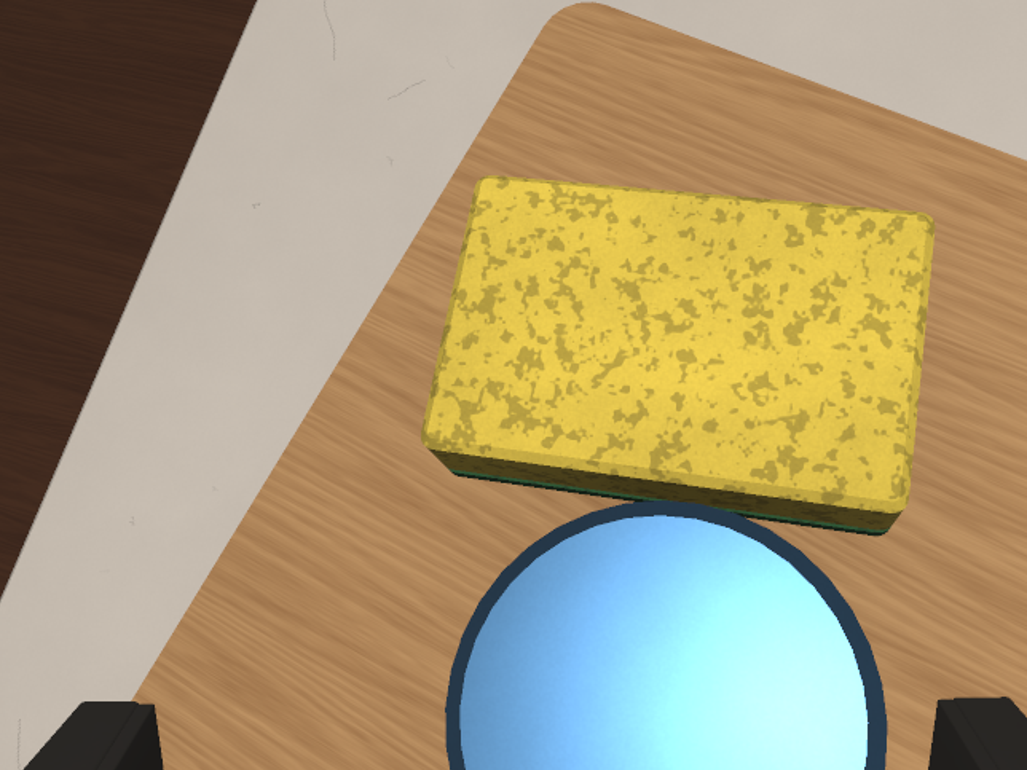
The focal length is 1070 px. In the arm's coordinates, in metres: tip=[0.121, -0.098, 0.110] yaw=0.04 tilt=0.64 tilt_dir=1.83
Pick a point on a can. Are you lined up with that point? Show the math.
Can: at (665, 697)
Going straight down, the gripper lands at: (622, 747)
Error right in the image ≈ 0.008 m
Error up in the image ≈ 0.009 m
Image right, in the arm's axes = (cos(yaw), sin(yaw)) = (cos(0.04), sin(0.04)) = (0.999, 0.040)
Image up, in the arm's axes = (-sin(yaw), cos(yaw)) = (-0.040, 0.999)
Move = error right × image right + error up × image up = 0.008 × (0.999, 0.040) + 0.009 × (-0.040, 0.999) = (0.008, 0.009) m
New position = tip + move = (0.121, -0.098) + (0.008, 0.009) = (0.129, -0.089) m
Distance to move = √(0.008² + 0.009²) = 0.012 m
Lined up (within 0.02 m)? 0.012 < 0.02, so yes
